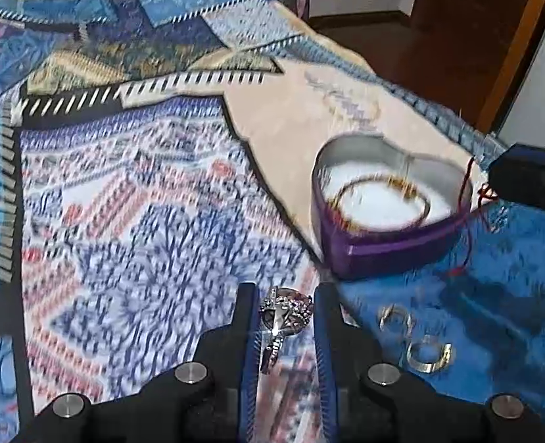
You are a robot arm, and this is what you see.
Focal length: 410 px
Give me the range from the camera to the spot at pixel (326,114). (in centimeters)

Approximately 32.6 cm

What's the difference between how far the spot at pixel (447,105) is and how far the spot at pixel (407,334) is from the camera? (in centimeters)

Approximately 134.5 cm

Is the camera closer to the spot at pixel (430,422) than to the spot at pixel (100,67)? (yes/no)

Yes

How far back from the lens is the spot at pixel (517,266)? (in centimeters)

Approximately 21.2 cm

